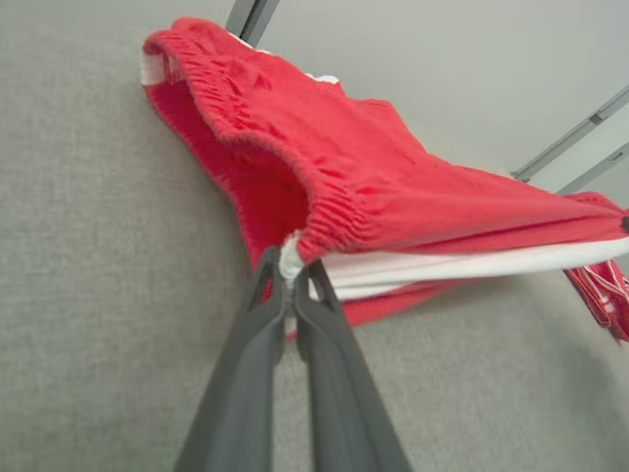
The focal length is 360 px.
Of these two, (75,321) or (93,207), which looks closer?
(75,321)

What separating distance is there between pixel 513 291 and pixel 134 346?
0.959ft

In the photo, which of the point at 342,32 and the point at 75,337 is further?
the point at 342,32

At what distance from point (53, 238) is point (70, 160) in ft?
0.15

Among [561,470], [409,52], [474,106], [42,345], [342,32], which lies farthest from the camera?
[474,106]

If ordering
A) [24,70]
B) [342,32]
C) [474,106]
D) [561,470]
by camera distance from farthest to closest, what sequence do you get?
[474,106]
[342,32]
[561,470]
[24,70]

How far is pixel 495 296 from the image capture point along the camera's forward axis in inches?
11.19

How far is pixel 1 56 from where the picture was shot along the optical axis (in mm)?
173

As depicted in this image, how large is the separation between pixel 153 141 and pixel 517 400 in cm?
26.8

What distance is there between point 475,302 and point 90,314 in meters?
0.24

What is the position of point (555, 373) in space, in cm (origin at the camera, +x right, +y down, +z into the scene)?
(18.0, 10.3, 27.3)

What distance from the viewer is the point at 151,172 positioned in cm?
17.7

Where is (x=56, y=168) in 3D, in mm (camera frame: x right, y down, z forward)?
(-114, -30, 152)

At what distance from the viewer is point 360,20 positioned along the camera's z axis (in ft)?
2.05

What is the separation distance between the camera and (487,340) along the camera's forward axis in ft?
0.81

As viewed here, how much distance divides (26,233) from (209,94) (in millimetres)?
99

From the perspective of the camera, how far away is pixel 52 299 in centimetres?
12.2

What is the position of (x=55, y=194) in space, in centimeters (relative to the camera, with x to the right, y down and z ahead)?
(-10.9, -1.8, 14.5)

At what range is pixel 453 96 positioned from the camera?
82.2 cm

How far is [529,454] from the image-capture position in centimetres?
20.9

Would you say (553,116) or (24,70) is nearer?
(24,70)

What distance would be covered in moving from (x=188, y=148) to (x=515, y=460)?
250 millimetres

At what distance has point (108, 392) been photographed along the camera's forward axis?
11.6 cm
